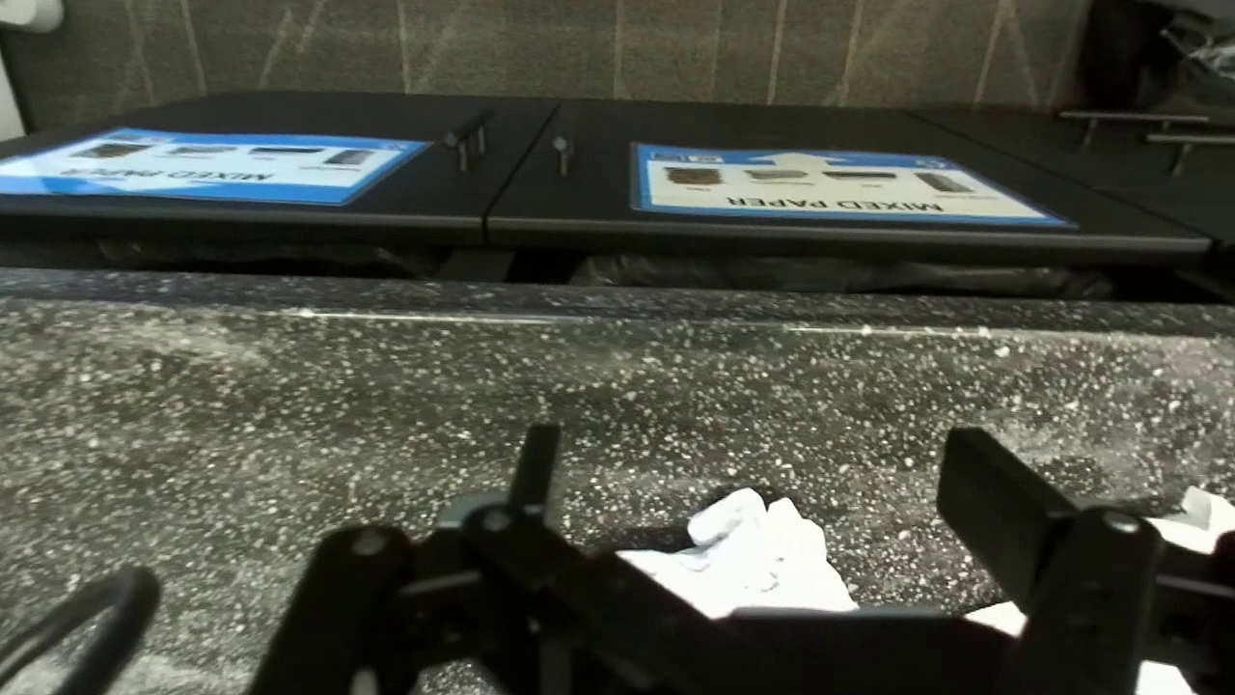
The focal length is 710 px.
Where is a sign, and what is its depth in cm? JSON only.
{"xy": [855, 186], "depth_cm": 53.8}
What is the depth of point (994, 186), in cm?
55.2
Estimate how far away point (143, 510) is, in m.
0.317
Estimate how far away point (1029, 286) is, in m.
0.464
